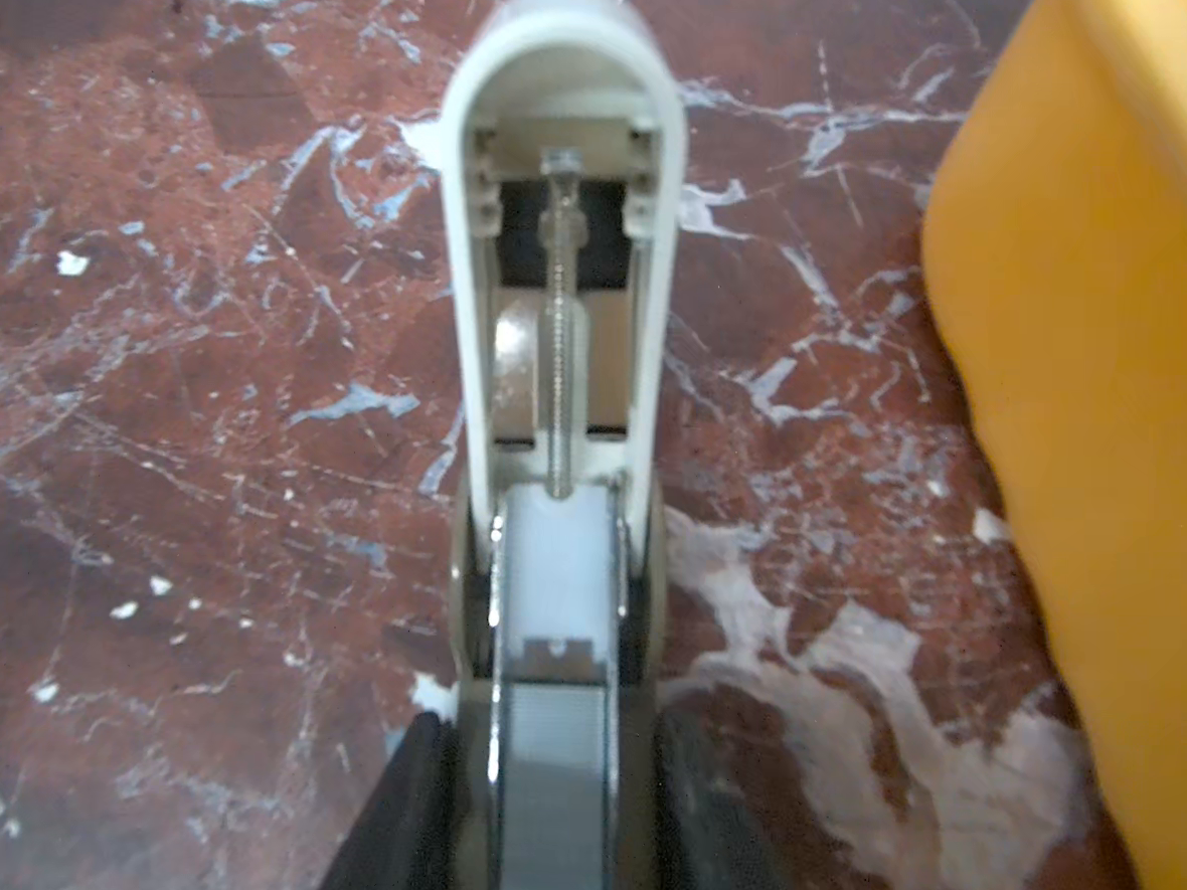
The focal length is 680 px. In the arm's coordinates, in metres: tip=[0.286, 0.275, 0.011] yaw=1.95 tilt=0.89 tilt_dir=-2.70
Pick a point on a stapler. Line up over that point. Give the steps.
Stapler: at (552, 831)
Spot straight below the gripper: (536, 744)
Gap right in the image: about 0.003 m
Gap up in the image: about -0.008 m
Image right, in the arm's axes = (cos(yaw), sin(yaw)) = (cos(1.95), sin(1.95)) = (-0.370, 0.929)
Image up, in the arm's axes = (-sin(yaw), cos(yaw)) = (-0.929, -0.370)
Move = gap right * image right + gap up * image up = 0.003 * (-0.370, 0.929) + (-0.008) * (-0.929, -0.370) = (0.006, 0.006) m
Goal = tip + move = (0.286, 0.275) + (0.006, 0.006) = (0.292, 0.281) m
Length of the move = sqrt(0.006^2 + 0.006^2) = 0.008 m
Lined up before moving (within 0.02 m)? 0.008 < 0.02, so yes
